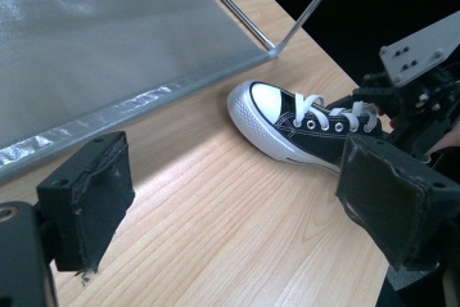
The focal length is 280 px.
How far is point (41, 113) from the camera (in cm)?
23.3
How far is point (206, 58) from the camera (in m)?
0.363
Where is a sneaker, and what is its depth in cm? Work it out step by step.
Pixel: (294, 130)
Edge pixels: (296, 162), (309, 97)
Size in the image = sqrt((309 - 296)^2 + (162 - 97)^2) = 66 px
Actual size ≈ 7.5 cm
Depth = focal length * actual size / size in the image = 280 * 7.5 / 66 = 31.8 cm
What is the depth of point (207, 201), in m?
0.264
